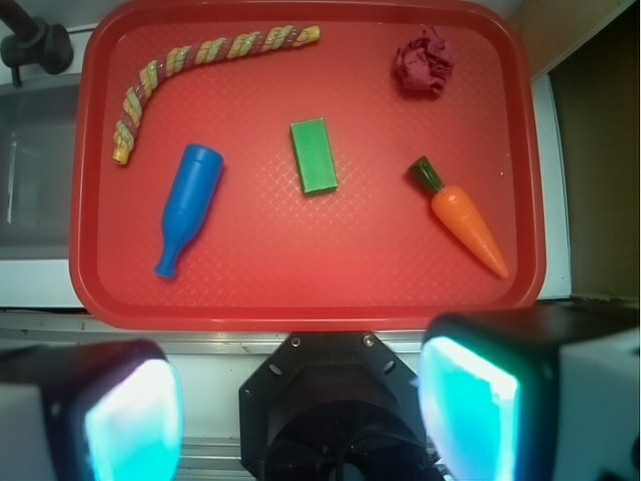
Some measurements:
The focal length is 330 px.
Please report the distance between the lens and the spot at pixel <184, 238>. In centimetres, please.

26.2 centimetres

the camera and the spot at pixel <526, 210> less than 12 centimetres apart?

no

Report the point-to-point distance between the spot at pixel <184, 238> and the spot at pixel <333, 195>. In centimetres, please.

12.8 centimetres

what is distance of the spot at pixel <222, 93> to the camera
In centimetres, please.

29.1 centimetres

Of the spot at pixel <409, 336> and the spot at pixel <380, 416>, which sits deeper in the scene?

the spot at pixel <409, 336>

